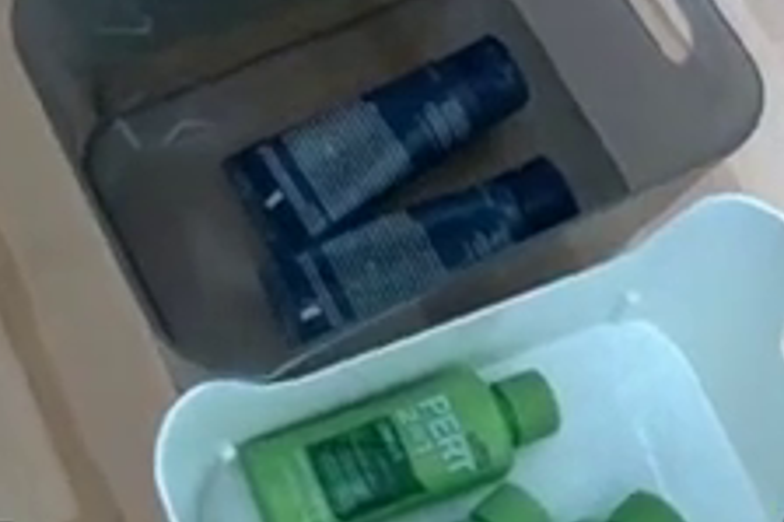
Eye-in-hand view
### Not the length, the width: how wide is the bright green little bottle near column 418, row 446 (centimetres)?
Somewhere near 3.6 cm.

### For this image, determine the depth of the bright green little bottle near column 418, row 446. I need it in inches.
Its depth is about 13.7 in.

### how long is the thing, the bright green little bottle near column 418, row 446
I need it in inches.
I'd guess 3.9 in.

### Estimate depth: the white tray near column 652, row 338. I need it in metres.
0.394 m from the camera.

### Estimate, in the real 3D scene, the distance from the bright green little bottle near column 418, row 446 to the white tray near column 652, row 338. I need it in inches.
They're about 4.1 in apart.

